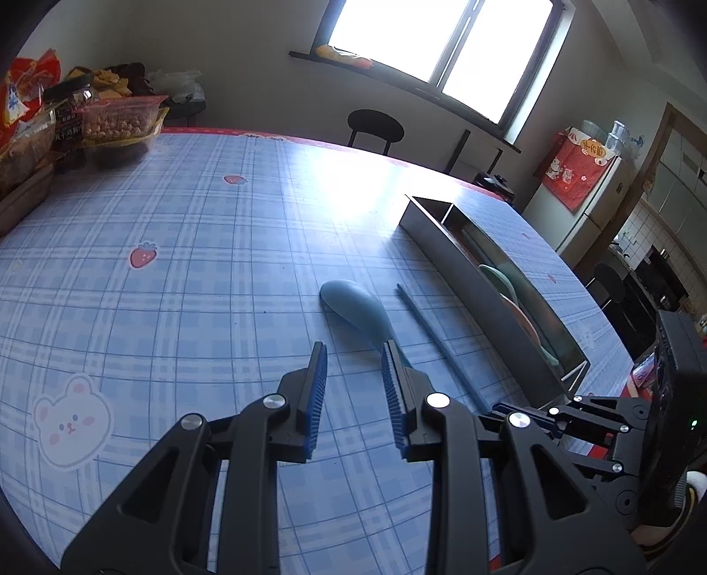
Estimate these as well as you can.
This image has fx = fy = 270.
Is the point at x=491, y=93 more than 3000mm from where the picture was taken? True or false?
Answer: false
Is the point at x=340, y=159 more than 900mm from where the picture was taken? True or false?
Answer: false
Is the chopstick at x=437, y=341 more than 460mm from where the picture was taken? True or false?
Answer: false
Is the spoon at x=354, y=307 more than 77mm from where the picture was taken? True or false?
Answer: true
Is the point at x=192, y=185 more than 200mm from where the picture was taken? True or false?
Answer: true
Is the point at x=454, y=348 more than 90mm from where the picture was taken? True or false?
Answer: true
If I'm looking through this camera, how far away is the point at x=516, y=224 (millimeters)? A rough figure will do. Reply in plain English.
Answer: Roughly 580mm from the viewpoint.
